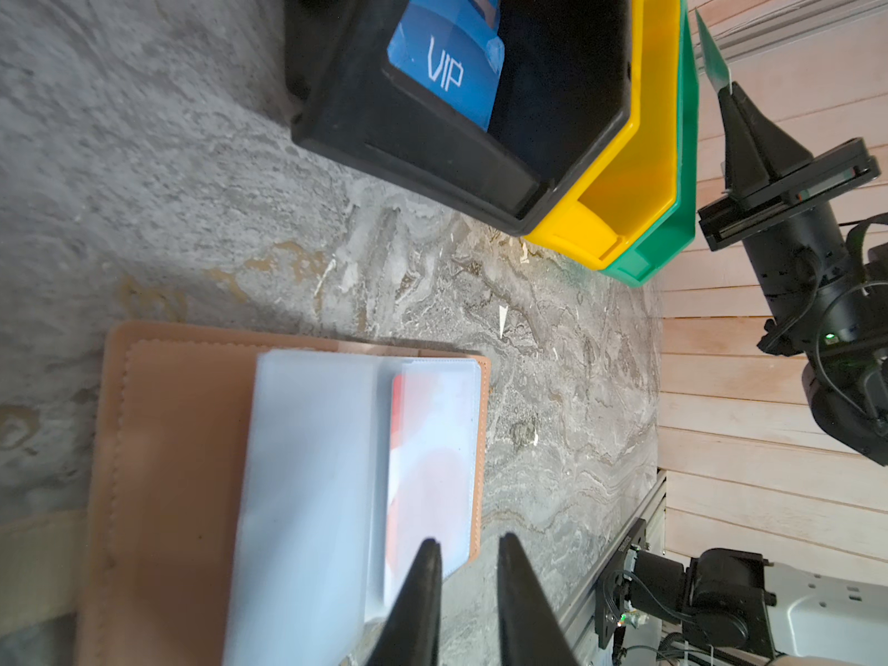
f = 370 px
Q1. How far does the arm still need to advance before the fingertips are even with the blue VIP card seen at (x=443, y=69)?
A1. 119 mm

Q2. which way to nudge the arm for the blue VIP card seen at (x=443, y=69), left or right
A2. left

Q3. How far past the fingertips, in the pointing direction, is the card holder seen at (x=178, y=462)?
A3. 10 mm

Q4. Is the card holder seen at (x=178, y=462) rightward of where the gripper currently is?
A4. no

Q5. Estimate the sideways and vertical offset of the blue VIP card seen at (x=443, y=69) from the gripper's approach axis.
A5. 11 mm to the left / 112 mm up

